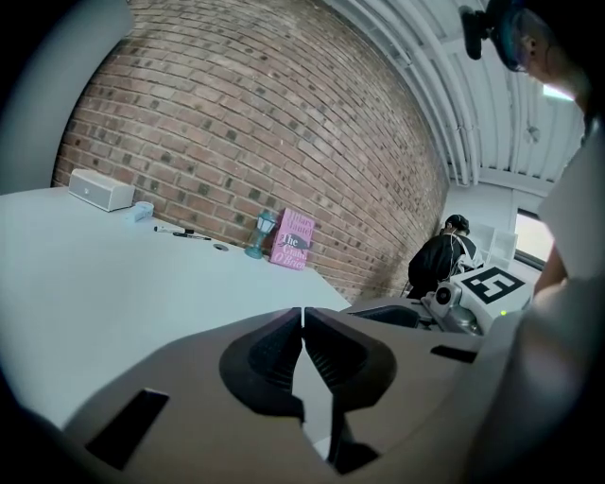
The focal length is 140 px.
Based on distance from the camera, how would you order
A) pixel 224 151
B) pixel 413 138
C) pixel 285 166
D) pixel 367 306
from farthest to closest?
pixel 413 138, pixel 285 166, pixel 224 151, pixel 367 306

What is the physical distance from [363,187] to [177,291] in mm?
926

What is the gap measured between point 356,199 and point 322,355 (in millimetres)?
835

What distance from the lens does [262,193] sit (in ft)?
1.837

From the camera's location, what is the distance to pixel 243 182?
51.6 centimetres

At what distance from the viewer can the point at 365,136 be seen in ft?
2.237

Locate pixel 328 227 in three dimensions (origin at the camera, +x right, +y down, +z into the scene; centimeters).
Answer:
(14.7, -7.0, 75.8)

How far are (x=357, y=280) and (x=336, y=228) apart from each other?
0.513m

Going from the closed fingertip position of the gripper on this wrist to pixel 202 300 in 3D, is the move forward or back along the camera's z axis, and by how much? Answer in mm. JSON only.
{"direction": "forward", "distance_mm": 112}

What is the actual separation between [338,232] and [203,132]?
0.788m

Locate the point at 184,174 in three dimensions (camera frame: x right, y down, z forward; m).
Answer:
(-0.426, -0.242, 0.410)

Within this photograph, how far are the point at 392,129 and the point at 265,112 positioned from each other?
0.888 metres

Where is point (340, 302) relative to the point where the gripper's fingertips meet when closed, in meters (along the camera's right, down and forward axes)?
(0.134, 0.173, 0.370)

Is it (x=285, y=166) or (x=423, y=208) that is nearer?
(x=285, y=166)

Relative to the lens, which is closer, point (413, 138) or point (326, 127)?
point (326, 127)

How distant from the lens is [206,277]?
0.943 feet

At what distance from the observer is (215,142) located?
0.421 m

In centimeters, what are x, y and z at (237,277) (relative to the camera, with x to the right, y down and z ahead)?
(-16.8, 9.9, 35.4)

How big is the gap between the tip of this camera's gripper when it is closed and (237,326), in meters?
0.061

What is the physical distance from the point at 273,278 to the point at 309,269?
0.286m

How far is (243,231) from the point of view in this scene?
0.574 metres

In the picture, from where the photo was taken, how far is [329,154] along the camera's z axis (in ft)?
2.064

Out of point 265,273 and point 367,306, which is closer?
point 367,306

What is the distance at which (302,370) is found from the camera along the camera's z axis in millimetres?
179

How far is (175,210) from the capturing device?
1.417ft

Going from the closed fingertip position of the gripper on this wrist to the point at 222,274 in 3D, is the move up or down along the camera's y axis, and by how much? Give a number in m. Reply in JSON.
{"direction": "down", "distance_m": 0.034}

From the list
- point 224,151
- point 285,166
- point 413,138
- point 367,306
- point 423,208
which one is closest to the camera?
point 367,306
